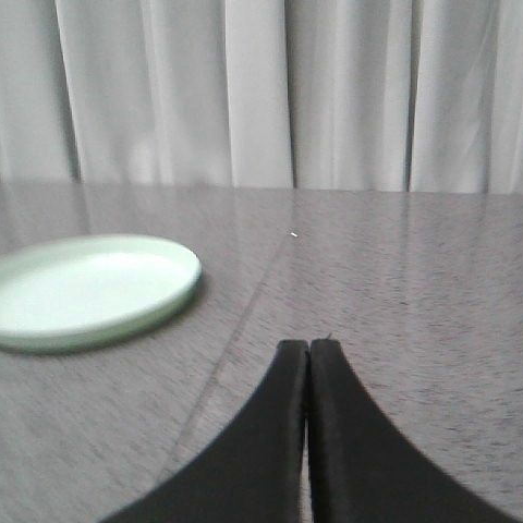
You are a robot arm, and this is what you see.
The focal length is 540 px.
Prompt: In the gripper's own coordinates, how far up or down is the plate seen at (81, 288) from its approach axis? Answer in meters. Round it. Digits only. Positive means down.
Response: +0.12

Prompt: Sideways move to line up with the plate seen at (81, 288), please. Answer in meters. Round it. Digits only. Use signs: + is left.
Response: +0.18

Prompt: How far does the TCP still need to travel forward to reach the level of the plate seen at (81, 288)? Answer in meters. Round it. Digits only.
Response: 0.29

